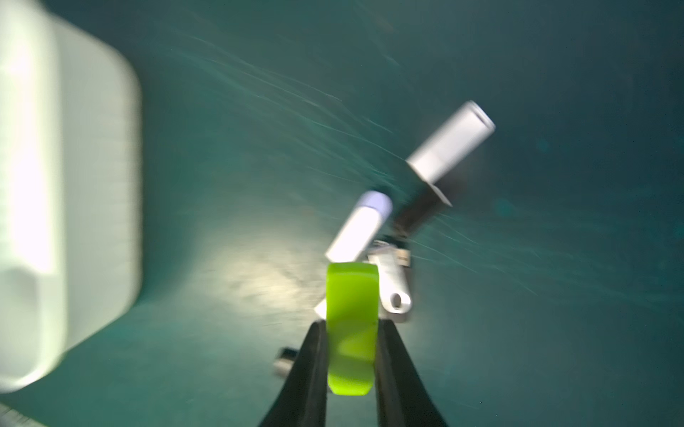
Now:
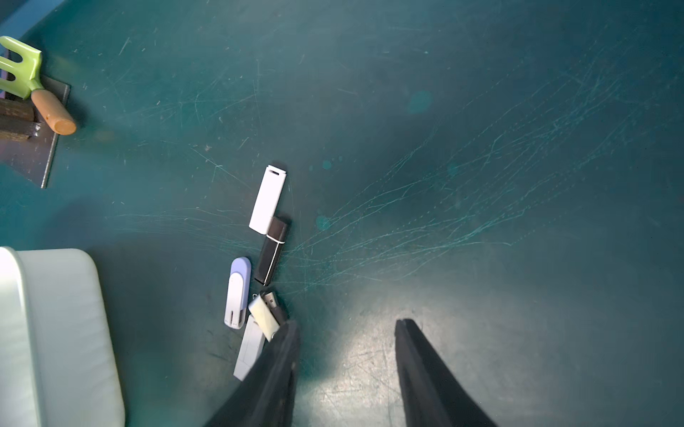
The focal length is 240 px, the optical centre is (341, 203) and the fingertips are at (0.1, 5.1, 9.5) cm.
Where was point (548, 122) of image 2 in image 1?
out of view
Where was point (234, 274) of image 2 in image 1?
[366, 209]
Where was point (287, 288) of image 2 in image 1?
[421, 252]
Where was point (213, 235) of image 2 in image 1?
[343, 144]
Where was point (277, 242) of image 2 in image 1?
[442, 199]
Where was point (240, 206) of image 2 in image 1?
[399, 128]
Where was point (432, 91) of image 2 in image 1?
out of view
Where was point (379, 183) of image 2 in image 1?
[592, 203]
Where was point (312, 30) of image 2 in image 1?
out of view
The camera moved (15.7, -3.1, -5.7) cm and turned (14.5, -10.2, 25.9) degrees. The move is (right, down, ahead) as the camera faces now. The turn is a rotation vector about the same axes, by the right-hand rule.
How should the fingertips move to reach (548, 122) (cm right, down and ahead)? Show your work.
In image 1: out of view, so can't triangulate
Depth by eye ≈ 15.9 cm
Right of the camera ≈ 13.8 cm
Down from the camera ≈ -5.0 cm
Offset = (right, down, depth) − fingertips = (13.8, -5.0, 15.9) − (0.1, 5.1, 9.5) = (13.7, -10.1, 6.4) cm
Would closing now pinch that exact spot? no
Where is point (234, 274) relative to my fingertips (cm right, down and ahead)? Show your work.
In image 1: (366, 209)
Lens distortion: small
Corrected for the turn = (366, 209) rotated by (-14.5, 10.2, -25.9) degrees = (425, 248)
Parallax in x = 425 − 234 = 191 px
Pixels from centre = 425 − 341 = 84 px
Depth = (focal length × move right − pixels from centre × move ahead) ÷ parallax = (240 × 15.7 − 84 × (-5.7)) ÷ 191 = (3768 − (-478.8)) ÷ 191 = 4246.8 ÷ 191 = 22.2 cm
Right of the camera ≈ -10.0 cm
Down from the camera ≈ 6.2 cm
Offset = (right, down, depth) − fingertips = (-10.0, 6.2, 22.2) − (0.1, 5.1, 9.5) = (-10.1, 1.1, 12.7) cm
Would closing now pinch that exact spot? no
